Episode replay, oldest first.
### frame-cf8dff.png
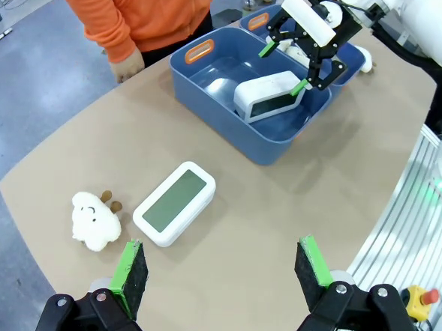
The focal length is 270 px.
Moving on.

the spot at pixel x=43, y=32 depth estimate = 2.006 m
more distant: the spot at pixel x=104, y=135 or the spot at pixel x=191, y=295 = the spot at pixel x=104, y=135
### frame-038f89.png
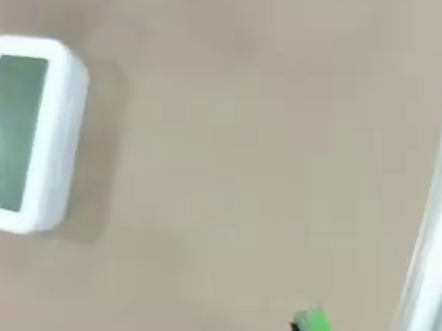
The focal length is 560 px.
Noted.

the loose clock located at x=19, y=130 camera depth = 0.360 m
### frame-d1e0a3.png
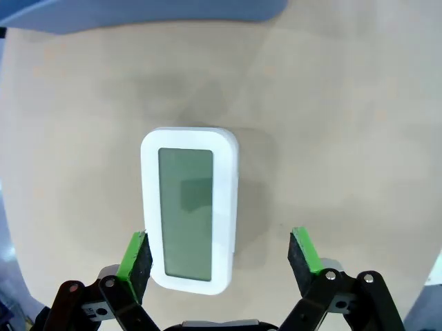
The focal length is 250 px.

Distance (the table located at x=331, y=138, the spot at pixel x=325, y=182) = 0.040 m
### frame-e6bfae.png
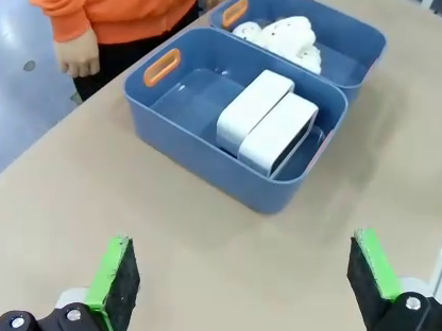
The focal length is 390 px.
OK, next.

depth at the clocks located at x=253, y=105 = 0.515 m
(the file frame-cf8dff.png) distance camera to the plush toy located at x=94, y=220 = 0.385 m
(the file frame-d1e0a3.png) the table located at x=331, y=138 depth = 0.200 m
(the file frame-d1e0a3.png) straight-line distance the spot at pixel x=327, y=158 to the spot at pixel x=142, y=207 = 0.179 m
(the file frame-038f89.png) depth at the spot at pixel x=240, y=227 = 0.387 m
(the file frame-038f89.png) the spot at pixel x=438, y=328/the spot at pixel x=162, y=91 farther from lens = the spot at pixel x=438, y=328
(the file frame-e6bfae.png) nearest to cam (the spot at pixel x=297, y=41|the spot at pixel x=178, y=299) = the spot at pixel x=178, y=299
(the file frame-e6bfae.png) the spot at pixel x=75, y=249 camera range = 0.472 m
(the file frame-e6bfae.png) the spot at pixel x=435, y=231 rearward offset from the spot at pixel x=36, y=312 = 0.093 m
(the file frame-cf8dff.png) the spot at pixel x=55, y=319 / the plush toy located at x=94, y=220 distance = 0.342 m
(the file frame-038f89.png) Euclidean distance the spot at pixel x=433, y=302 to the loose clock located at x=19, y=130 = 0.412 m
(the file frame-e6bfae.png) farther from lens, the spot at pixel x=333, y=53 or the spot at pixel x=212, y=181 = the spot at pixel x=333, y=53
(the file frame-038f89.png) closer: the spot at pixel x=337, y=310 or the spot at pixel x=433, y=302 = the spot at pixel x=337, y=310
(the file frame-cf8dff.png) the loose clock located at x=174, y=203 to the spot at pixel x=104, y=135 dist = 0.224 m
